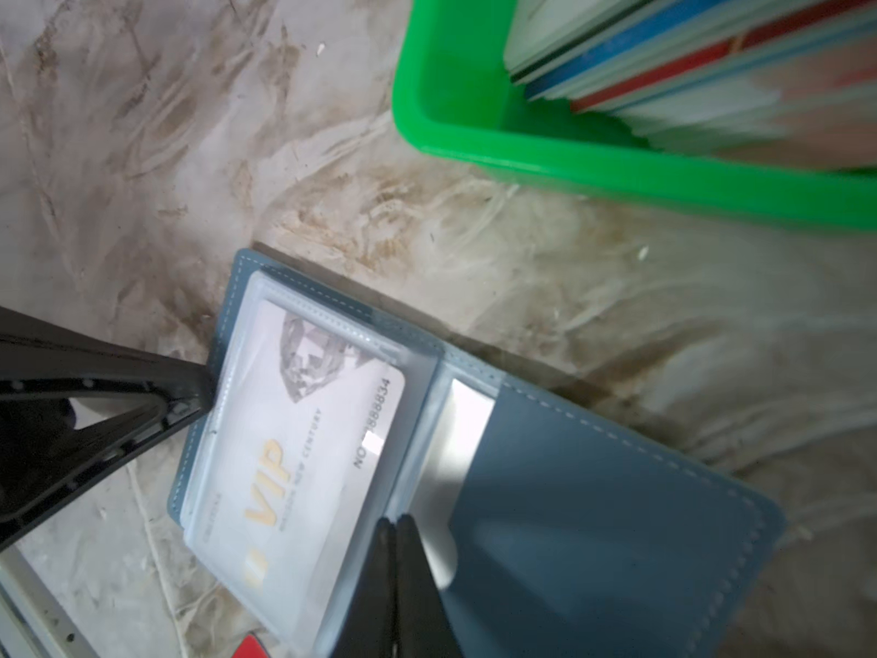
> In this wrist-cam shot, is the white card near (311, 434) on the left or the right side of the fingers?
The answer is left.
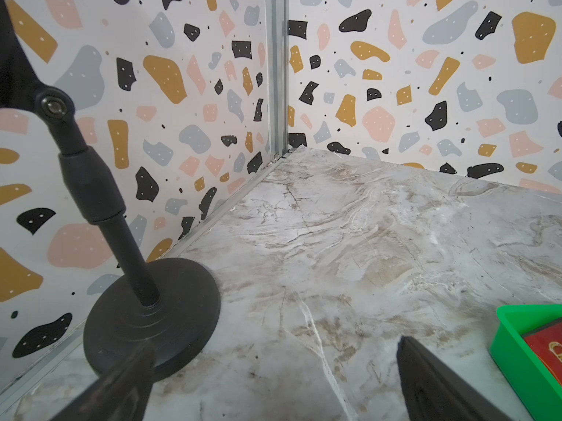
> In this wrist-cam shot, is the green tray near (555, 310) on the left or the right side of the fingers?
The answer is right.
